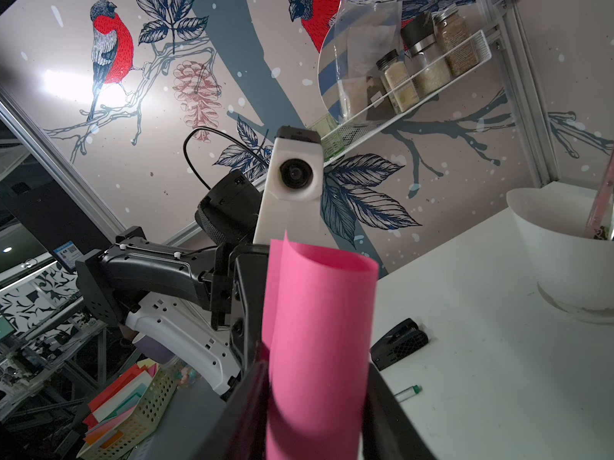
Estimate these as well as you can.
Q1. my fingertips and the white bowl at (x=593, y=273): how far apart, in millimeters? Just the number.
A1. 397

